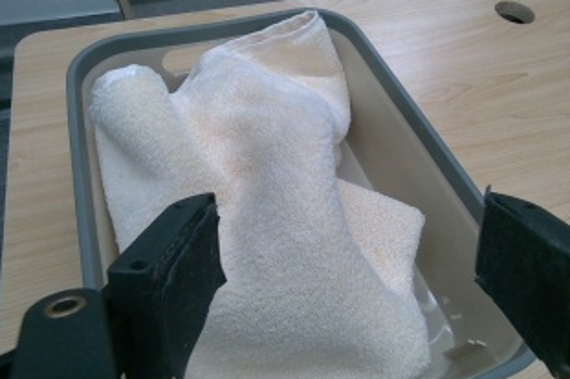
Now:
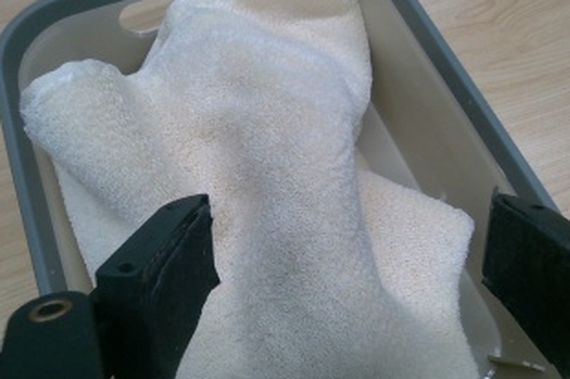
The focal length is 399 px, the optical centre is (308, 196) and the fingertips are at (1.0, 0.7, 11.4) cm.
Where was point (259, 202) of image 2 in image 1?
[259, 182]
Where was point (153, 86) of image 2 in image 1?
[183, 102]
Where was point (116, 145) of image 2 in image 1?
[160, 119]
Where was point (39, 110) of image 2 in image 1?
[108, 90]
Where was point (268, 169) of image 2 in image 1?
[268, 156]
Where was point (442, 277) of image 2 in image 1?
[399, 255]
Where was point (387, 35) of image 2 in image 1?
[363, 91]
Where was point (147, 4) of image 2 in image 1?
[184, 54]
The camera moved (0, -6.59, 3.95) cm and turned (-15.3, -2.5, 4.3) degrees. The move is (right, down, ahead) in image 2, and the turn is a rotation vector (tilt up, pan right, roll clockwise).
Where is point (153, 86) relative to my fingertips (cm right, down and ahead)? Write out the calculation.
Same point in image 1: (183, 102)
Lens distortion: small
With the camera's turn undone = (183, 102) rotated by (15.3, 2.5, -4.3) degrees = (179, -8)
Shift in y = -8 - 86 = -94 px
Pixels from centre = -8 - 196 = -204 px
Depth = (focal length · move down - pixels from centre · move ahead) / shift = (399 · (-6.59) - (-204) · 3.95) / (-94) = (-2629.41 - (-805.8)) / (-94) = -1823.61 / (-94) = 19.4 cm
Right of the camera = (x - centre x) · depth / focal length = (153 - 308) · 19.4 / 399 = -7.5 cm
Down from the camera = (y - centre y) · depth / focal length = (86 - 196) · 19.4 / 399 = -5.3 cm
From the fingertips = (right, down, depth) - fingertips = (-7.5, -5.3, 19.4) - (1.0, 0.7, 11.4) = (-8.5, -6.0, 8.0) cm
Would closing now pinch that exact spot? no
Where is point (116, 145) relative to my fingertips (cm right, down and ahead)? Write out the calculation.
Same point in image 1: (160, 119)
Lens distortion: small
With the camera's turn undone = (160, 119) rotated by (15.3, 2.5, -4.3) degrees = (157, 14)
Shift in y = 14 - 145 = -131 px
Pixels from centre = 14 - 196 = -182 px
Depth = (focal length · move down - pixels from centre · move ahead) / shift = (399 · (-6.59) - (-182) · 3.95) / (-131) = (-2629.41 - (-718.9)) / (-131) = -1910.51 / (-131) = 14.6 cm
Right of the camera = (x - centre x) · depth / focal length = (116 - 308) · 14.6 / 399 = -7.0 cm
Down from the camera = (y - centre y) · depth / focal length = (145 - 196) · 14.6 / 399 = -1.9 cm
From the fingertips = (right, down, depth) - fingertips = (-7.0, -1.9, 14.6) - (1.0, 0.7, 11.4) = (-8.0, -2.6, 3.2) cm
Would closing now pinch that exact spot? no
